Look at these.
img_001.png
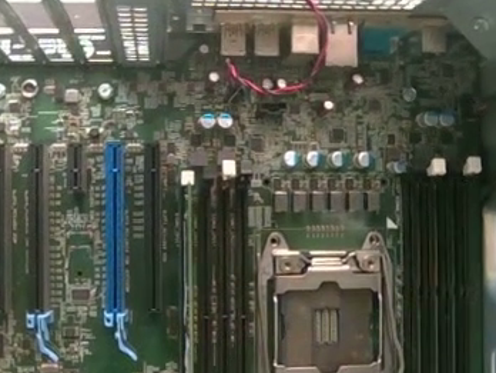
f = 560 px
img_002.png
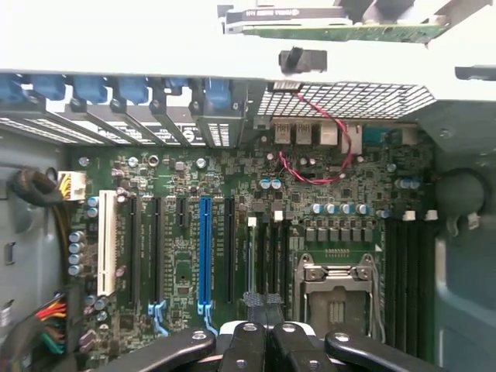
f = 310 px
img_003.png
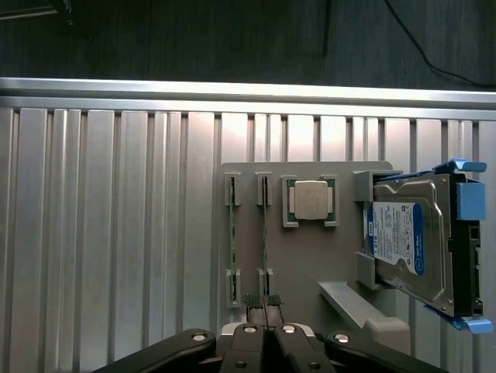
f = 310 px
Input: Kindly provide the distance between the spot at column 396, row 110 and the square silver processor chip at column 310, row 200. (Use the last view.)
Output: 6.3 inches.
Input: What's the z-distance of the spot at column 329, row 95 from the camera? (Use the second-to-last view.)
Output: 7.3 inches.
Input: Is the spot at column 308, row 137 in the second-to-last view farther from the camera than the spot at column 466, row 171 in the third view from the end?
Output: No.
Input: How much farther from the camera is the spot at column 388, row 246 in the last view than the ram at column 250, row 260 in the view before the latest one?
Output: 1.8 inches.
